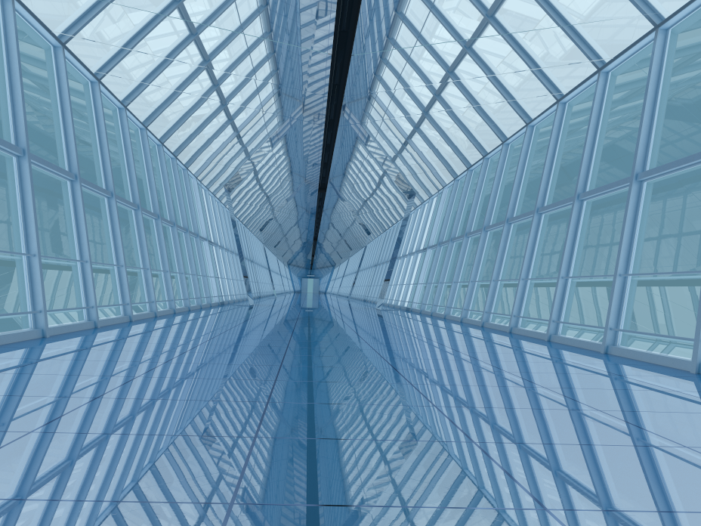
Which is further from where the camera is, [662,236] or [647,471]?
[662,236]

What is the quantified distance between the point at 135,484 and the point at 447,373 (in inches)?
151

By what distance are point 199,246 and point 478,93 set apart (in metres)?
13.6

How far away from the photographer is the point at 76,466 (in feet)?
8.88

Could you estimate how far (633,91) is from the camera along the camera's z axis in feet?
121

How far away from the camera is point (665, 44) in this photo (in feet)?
29.2

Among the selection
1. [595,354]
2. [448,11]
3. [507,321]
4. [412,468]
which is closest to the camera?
[412,468]

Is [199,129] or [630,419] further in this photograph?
[199,129]

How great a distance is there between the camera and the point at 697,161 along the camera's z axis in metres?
7.43

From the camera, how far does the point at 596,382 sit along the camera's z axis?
5.75 metres

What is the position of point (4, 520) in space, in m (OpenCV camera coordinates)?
(-0.99, 0.70, 2.12)

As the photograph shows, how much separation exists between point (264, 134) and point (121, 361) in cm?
855

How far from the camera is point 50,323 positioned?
86.1 ft

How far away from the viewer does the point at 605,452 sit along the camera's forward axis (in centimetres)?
326

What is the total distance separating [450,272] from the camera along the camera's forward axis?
3298 cm

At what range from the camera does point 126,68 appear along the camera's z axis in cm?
1097

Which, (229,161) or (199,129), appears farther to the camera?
(229,161)

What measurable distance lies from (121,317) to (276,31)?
6.31 metres

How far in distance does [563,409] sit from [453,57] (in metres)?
5.80

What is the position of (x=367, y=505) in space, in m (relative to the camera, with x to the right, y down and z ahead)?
(0.05, 0.73, 2.38)

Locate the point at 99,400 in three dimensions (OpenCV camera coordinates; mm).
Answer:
(-1453, 753, 4104)

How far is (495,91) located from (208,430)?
9.25m

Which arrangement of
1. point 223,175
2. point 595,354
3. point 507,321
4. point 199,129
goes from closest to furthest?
1. point 595,354
2. point 199,129
3. point 223,175
4. point 507,321
